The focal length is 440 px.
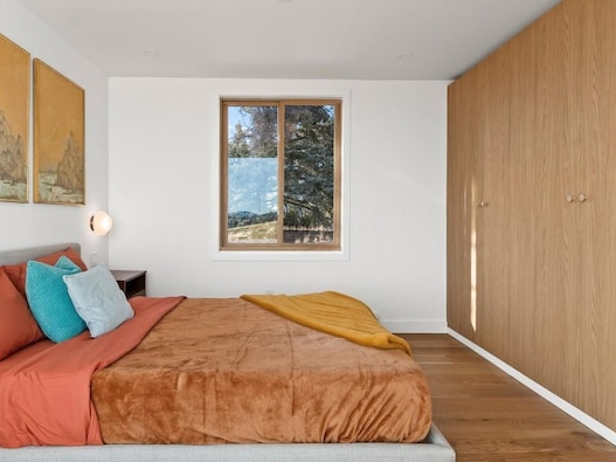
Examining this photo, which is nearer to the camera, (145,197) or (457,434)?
(457,434)

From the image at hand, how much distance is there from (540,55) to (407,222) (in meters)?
1.89

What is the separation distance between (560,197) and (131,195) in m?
3.55

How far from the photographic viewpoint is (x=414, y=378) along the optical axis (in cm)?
184

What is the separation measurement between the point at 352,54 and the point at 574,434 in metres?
3.01

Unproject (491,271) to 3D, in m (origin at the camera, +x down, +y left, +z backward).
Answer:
(0.33, -1.46, -3.60)

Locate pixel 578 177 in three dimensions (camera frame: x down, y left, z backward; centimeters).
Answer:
(-31, -154, -262)

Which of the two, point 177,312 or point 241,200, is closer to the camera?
point 177,312

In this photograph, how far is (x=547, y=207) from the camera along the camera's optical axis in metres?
2.90

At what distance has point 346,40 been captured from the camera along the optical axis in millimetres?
3382

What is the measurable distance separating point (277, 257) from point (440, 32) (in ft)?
7.81

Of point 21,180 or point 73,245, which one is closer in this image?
point 21,180

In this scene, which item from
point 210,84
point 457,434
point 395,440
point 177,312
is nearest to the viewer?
point 395,440

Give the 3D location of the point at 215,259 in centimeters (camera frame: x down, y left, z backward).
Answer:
(28, 91, -428)

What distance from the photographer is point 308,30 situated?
3.20 metres

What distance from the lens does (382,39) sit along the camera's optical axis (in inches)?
133

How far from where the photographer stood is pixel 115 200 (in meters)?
4.18

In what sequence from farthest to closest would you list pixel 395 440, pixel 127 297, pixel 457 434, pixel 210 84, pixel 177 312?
pixel 210 84 > pixel 127 297 > pixel 177 312 > pixel 457 434 > pixel 395 440

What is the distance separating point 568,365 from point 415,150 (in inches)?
94.3

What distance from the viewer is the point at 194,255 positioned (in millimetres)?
4266

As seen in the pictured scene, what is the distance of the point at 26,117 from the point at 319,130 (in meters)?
2.64

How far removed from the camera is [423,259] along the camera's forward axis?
14.6 feet

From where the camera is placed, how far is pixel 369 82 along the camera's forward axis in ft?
14.3
